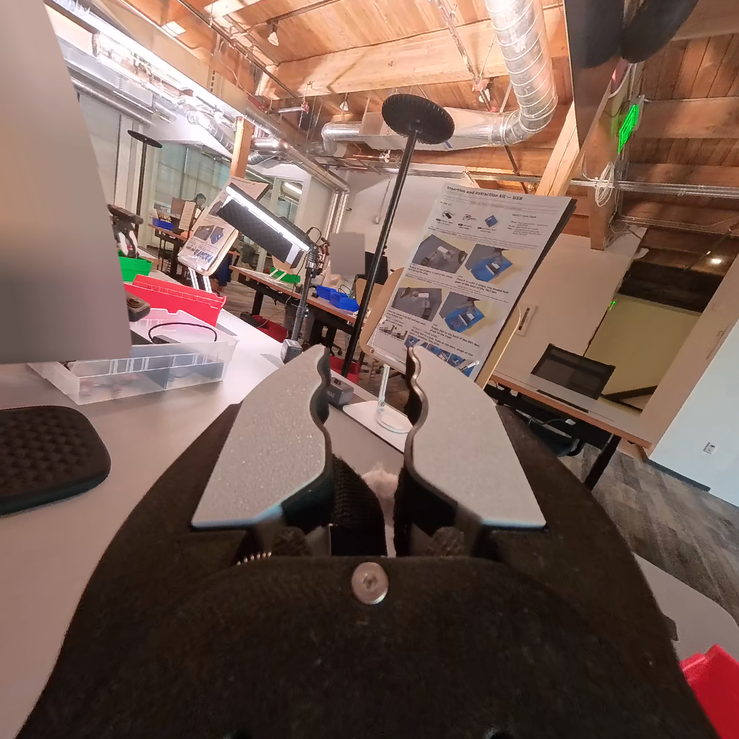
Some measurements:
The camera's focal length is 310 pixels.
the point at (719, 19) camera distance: 1.95 m.
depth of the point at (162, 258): 4.98 m.
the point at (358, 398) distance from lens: 0.87 m.
